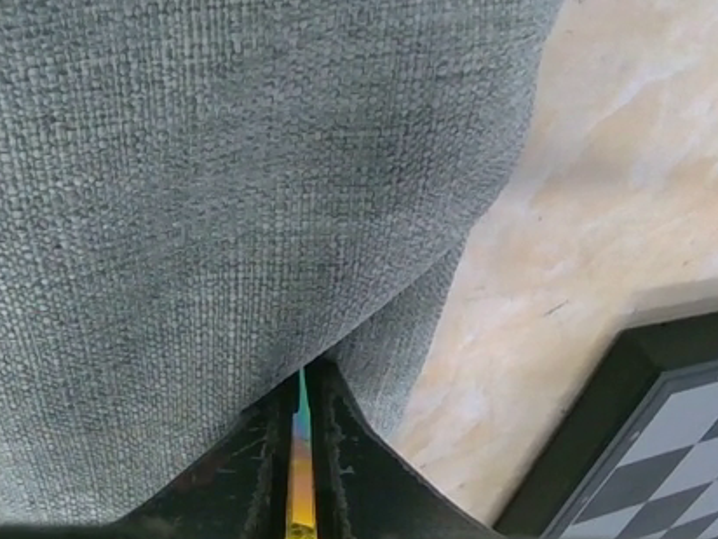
Between the spot at 704,332 and the spot at 537,272, the lens is nearest to the spot at 537,272.
The additional distance from the camera to the spot at 427,456, beyond the spot at 47,189, is 5.4 in.
Going straight from the spot at 495,342 to the spot at 274,283 covers 3.9 in.
